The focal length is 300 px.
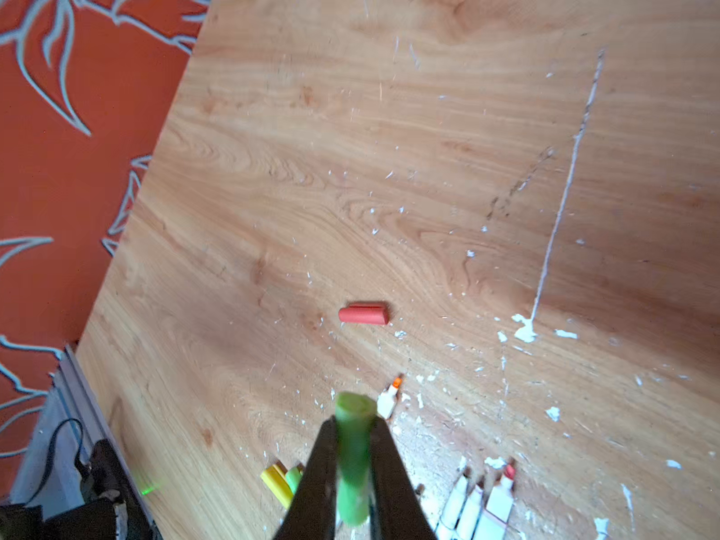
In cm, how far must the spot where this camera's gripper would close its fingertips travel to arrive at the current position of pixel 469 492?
14.4

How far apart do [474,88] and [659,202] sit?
138 mm

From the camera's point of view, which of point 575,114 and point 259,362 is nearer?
point 575,114

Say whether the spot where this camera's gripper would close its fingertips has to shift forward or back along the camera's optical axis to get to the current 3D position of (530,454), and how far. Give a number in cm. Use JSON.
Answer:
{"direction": "forward", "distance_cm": 8.6}

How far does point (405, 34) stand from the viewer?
271 mm

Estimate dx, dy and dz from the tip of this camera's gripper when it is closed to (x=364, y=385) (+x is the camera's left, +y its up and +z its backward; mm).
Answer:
(-6, -36, -143)

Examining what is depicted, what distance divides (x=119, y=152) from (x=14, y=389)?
0.403 metres

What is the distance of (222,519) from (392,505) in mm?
314

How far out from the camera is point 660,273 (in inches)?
6.53

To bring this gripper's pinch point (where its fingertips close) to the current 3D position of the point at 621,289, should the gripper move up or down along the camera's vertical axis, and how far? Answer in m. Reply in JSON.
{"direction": "up", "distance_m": 0.038}

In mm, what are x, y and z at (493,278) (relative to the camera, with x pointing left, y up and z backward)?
(-90, -5, -205)

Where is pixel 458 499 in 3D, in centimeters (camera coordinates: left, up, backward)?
(-6.0, -13.2, -19.1)

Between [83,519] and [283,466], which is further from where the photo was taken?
[83,519]

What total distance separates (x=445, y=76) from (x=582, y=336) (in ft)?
0.675

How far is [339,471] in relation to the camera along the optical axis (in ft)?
0.307

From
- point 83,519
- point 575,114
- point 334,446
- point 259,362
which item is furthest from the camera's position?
point 83,519

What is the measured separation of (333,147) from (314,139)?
2.8 centimetres

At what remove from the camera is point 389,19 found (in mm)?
283

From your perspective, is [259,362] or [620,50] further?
[259,362]

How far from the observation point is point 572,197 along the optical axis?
0.190m

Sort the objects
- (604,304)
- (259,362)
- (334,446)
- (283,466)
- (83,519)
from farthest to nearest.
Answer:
1. (83,519)
2. (259,362)
3. (283,466)
4. (604,304)
5. (334,446)

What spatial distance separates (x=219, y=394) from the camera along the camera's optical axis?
0.316 metres

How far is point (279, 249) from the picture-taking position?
0.306 metres

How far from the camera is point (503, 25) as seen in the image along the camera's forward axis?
0.228 metres

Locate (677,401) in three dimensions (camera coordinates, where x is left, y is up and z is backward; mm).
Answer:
(-159, -61, -156)

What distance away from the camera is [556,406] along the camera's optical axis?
17.9 centimetres
